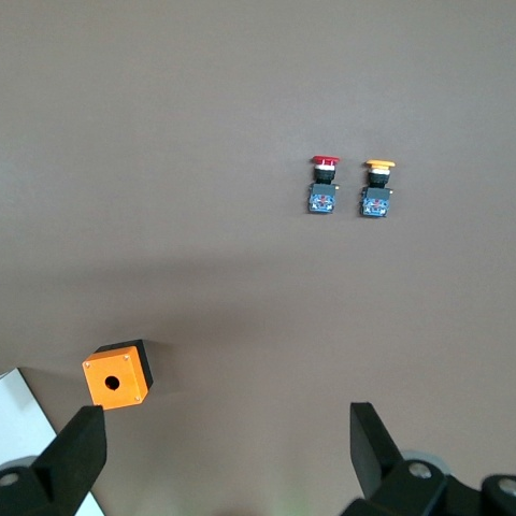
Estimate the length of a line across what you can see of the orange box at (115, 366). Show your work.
Real span ≈ 9.3 cm
Edges: (110, 345), (126, 406)
Span in the image = √((126 − 110)² + (406 − 345)²) = 63 px
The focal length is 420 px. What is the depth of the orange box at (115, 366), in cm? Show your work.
Depth = focal length × real span / span in the image = 420 × 9.3 / 63 = 62.0 cm
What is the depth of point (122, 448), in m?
0.68
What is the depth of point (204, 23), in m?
0.57
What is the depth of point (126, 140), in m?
0.60
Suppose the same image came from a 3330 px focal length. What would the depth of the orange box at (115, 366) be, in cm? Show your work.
Depth = focal length × real span / span in the image = 3330 × 9.3 / 63 = 491.6 cm
